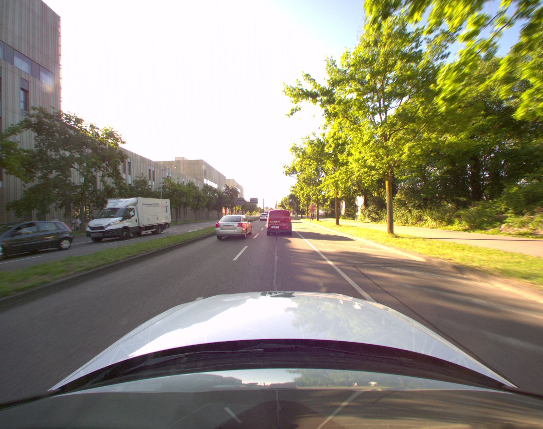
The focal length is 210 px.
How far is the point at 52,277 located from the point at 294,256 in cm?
604

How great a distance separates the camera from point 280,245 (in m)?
9.84

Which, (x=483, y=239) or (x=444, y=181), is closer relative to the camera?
(x=483, y=239)

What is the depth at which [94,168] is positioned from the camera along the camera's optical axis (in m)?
18.4

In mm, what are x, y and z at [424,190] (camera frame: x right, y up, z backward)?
(12998, 2054, -17443)

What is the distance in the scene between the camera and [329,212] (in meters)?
56.7

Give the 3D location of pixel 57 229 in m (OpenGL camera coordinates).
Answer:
(-10.03, -0.69, -9.93)

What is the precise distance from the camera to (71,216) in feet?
74.1

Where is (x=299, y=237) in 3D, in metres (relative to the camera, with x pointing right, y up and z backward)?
(1.75, -1.41, -12.84)

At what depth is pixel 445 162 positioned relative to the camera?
51.5ft

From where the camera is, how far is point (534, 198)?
10.9 meters

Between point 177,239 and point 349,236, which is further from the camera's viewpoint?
point 349,236

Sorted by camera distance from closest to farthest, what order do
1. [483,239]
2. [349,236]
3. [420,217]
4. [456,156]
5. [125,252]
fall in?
[125,252], [483,239], [349,236], [456,156], [420,217]

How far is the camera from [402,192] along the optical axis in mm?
18910

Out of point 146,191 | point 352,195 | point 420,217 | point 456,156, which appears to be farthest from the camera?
point 352,195

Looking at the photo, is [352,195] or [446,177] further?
[352,195]

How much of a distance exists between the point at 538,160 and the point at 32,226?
27.3 metres

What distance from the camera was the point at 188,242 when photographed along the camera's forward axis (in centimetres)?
1051

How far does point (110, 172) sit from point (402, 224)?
29740 millimetres

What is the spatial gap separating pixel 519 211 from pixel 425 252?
31.0ft

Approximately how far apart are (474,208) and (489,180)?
364 inches

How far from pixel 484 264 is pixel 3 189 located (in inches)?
1396

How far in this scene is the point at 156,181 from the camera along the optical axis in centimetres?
4706
